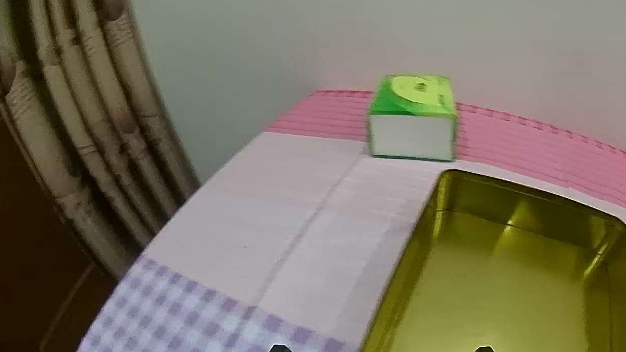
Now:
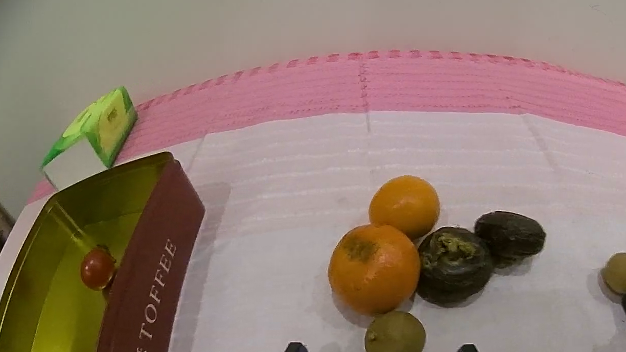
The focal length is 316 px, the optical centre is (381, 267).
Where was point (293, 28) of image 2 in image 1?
[606, 114]
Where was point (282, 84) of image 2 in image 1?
[602, 164]
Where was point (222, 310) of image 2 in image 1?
out of view
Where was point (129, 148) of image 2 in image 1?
[463, 147]
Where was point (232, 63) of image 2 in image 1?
[547, 114]
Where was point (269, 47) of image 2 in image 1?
[582, 118]
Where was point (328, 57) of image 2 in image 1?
[621, 151]
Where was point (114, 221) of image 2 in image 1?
[508, 229]
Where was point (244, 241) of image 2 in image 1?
out of view
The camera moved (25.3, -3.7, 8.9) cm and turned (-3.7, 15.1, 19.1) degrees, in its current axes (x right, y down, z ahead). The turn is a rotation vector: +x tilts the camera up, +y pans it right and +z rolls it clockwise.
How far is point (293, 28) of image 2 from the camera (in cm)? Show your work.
Same point in image 1: (606, 114)
Lens distortion: too large to triangulate
Estimated depth ≈ 29.7 cm
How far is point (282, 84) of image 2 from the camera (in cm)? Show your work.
Same point in image 1: (602, 164)
Lens distortion: too large to triangulate
Estimated depth ≈ 29.8 cm
